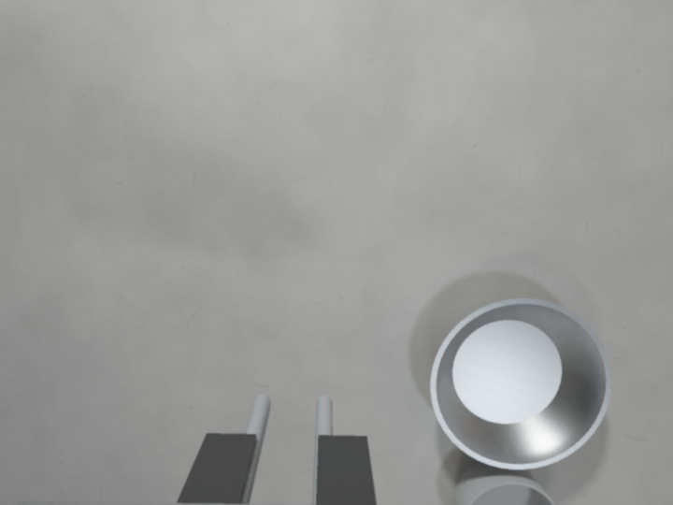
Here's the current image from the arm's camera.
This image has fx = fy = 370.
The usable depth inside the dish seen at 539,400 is 1.8 centimeters.
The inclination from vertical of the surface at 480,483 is 3°.
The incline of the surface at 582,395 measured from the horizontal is 50°.
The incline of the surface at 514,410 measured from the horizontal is 0°.
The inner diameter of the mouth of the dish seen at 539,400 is 9.4 centimeters.
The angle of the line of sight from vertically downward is 6°.
